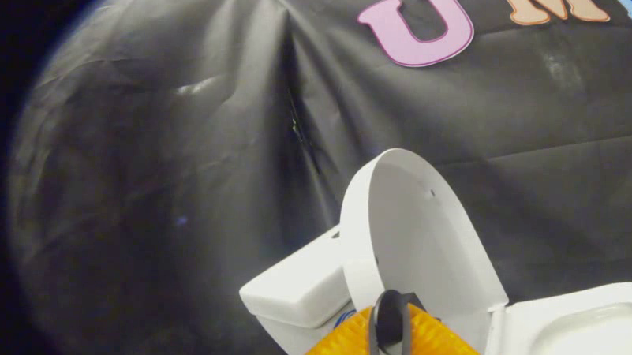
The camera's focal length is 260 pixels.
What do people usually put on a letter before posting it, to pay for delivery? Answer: A postage stamp
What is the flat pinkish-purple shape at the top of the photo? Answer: A letter U
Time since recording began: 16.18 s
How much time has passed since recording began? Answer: 16.18 seconds
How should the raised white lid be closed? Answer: Lower it slowly and gently
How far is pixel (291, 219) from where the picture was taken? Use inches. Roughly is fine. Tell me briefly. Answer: Somewhere near 24 inches.
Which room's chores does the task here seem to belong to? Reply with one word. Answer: Bathroom
